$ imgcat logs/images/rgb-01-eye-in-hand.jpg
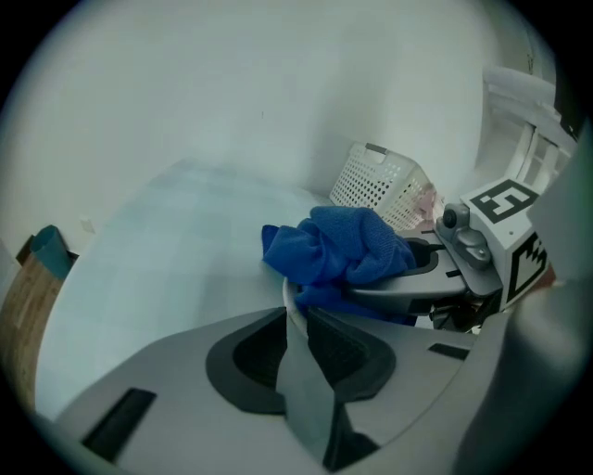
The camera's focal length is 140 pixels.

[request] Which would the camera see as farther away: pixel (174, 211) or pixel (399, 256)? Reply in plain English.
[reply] I think pixel (174, 211).
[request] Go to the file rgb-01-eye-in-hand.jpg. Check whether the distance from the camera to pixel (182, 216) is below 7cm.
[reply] No
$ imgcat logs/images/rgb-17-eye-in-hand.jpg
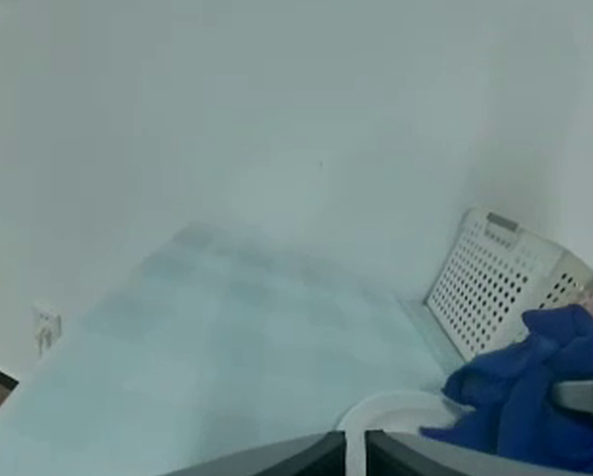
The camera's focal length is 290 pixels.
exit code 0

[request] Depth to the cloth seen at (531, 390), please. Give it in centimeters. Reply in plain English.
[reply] I'd estimate 16.1cm.
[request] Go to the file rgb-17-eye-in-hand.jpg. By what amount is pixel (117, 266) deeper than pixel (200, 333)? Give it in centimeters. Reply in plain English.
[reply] Pixel (117, 266) sits 28.4cm further back.
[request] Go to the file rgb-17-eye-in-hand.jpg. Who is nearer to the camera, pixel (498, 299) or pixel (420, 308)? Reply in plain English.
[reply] I'd say pixel (498, 299).
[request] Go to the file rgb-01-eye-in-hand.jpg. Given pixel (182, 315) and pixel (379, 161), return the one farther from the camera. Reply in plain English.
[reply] Pixel (379, 161) lies farther out.
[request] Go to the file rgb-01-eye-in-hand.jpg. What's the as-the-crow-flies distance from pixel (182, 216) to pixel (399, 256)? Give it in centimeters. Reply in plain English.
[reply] About 25.3cm, straight-line.
